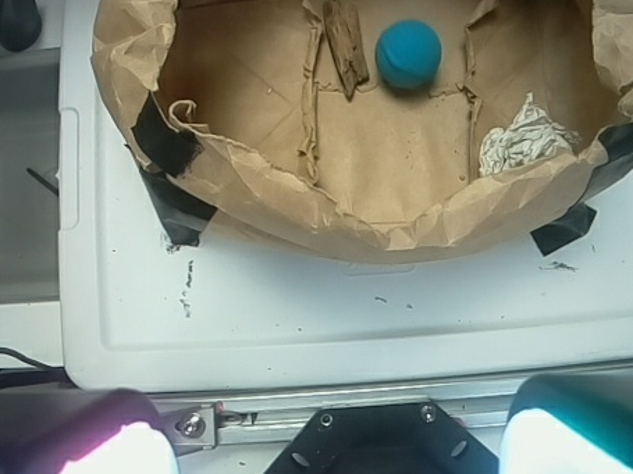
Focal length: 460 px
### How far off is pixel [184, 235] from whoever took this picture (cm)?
That's 29.7 cm.

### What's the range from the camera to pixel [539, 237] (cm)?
The camera is 29.3 cm from pixel [539, 237].

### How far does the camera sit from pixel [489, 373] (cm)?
It's roughly 28.6 cm from the lens.

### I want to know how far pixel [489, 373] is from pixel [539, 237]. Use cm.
Close to 9.4 cm.

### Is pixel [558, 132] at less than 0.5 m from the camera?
Yep.

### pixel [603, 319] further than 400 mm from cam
Nope.

